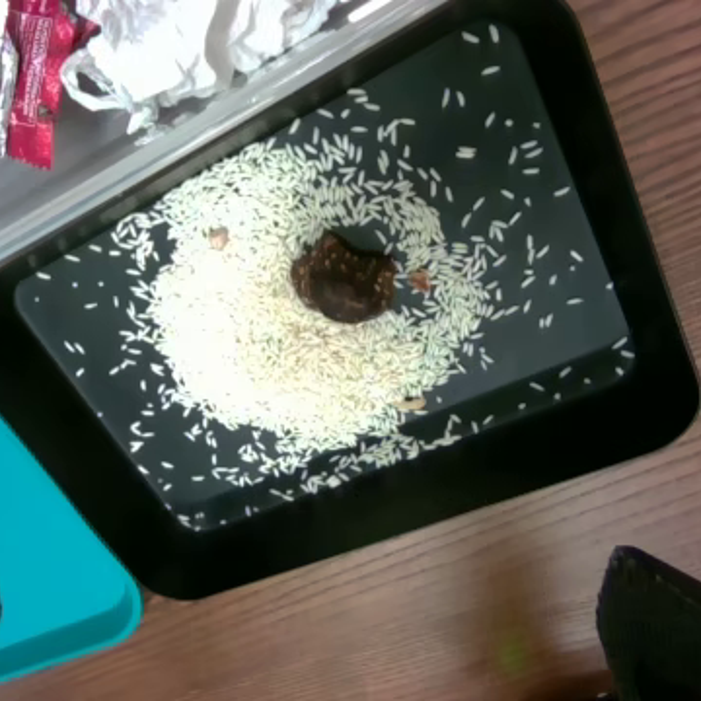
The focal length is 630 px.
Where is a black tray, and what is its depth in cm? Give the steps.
Position in the image: (596, 429)
Edges: (0, 411), (635, 199)
Apparent size = √((635 - 0)² + (411 - 199)²) = 669 px
Actual size ≈ 28.0 cm
Depth = focal length · actual size / apparent size = 630 · 28.0 / 669 = 26.4 cm
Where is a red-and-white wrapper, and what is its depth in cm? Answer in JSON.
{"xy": [37, 108], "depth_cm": 22.1}
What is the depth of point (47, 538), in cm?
37.1
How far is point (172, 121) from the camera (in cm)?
23.5
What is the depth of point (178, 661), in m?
0.409
